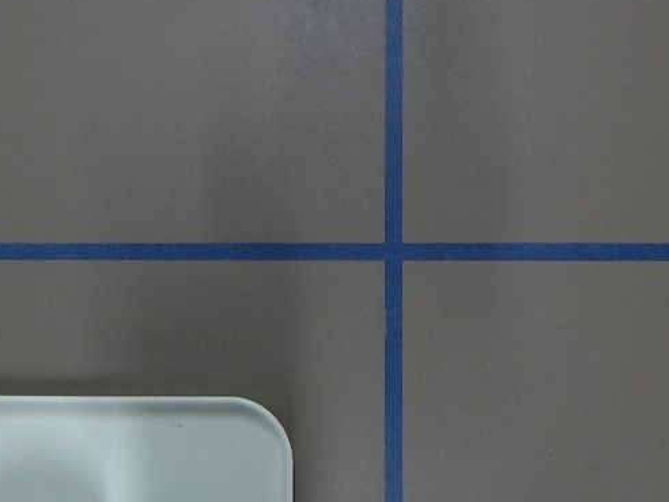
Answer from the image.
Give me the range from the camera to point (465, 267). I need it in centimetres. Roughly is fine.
36 centimetres
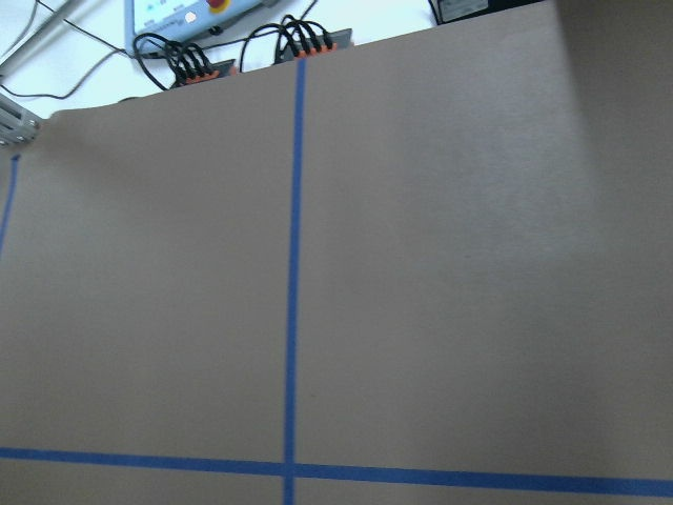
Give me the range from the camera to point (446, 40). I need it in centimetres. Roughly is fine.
47 centimetres
